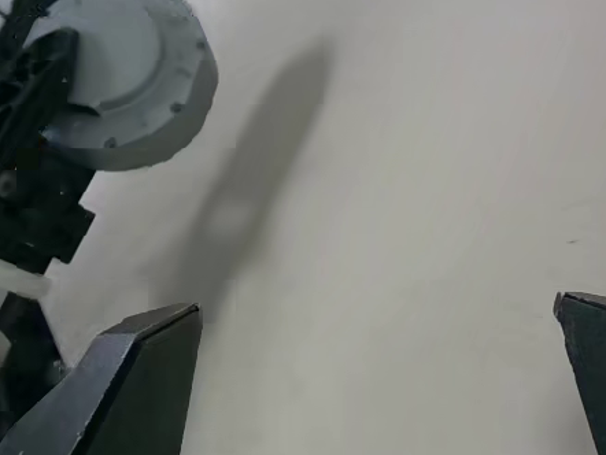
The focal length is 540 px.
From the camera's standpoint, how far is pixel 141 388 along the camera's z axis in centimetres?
7.3

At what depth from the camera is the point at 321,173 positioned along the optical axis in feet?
0.807

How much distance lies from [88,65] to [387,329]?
0.168m

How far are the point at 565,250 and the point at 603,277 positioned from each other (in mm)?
14

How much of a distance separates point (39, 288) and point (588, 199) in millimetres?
220

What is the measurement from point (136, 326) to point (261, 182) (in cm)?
20.0

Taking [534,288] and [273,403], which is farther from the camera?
[273,403]

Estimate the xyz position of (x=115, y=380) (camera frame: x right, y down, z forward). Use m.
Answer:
(-0.024, 0.019, 0.068)

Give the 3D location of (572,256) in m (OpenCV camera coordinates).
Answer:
(0.072, 0.008, 0.141)

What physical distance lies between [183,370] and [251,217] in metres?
0.181

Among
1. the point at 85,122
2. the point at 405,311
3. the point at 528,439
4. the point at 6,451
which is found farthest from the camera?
the point at 85,122

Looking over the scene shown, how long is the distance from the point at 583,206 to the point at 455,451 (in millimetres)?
75

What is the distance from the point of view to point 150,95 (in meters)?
0.237

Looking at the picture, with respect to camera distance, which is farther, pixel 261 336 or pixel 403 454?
pixel 261 336

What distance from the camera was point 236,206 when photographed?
0.934 ft

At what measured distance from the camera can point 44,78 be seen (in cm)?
21.9

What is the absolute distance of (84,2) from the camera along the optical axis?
242mm

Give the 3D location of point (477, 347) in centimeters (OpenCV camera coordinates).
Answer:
(4.9, 3.3, 14.8)

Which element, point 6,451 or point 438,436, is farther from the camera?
point 438,436

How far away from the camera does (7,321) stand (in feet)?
0.790

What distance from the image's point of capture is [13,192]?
0.222m

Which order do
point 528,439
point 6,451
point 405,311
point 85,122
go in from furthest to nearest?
point 85,122 → point 405,311 → point 528,439 → point 6,451

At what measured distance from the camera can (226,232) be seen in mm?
279
